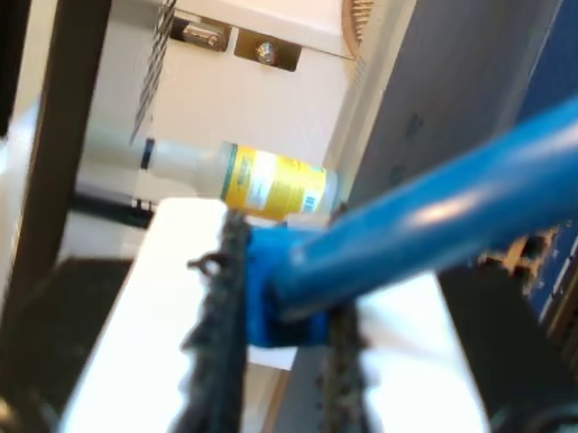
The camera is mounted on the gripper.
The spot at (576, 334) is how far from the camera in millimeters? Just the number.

337

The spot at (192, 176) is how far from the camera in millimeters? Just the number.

880

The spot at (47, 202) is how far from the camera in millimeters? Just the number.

300

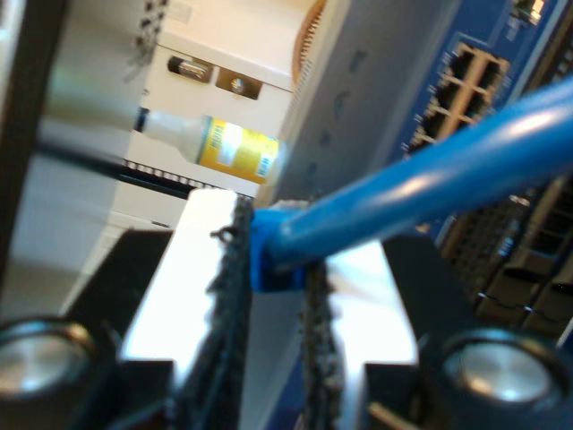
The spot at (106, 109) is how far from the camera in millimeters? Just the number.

388

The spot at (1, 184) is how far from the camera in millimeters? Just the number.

226

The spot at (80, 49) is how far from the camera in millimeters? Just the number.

263

